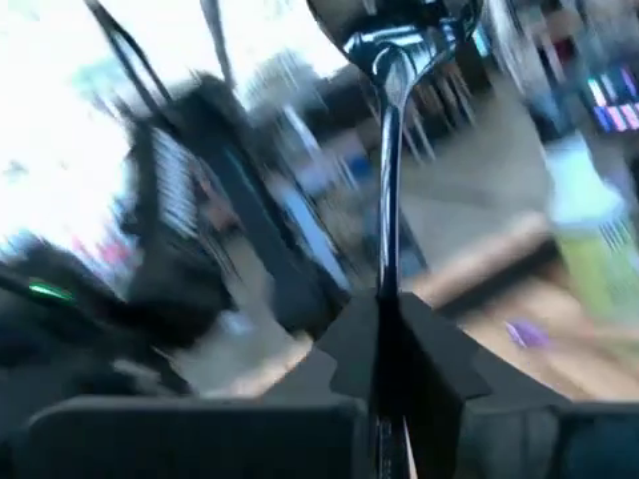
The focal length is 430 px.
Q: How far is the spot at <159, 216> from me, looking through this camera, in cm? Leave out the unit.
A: 35
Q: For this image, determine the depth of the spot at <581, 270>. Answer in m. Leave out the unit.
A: 0.41
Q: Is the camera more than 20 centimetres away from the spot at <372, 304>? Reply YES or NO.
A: NO.
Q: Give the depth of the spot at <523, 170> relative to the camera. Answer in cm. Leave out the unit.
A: 336
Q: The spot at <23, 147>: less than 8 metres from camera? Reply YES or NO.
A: YES.
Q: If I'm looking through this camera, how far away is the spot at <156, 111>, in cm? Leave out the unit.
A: 39
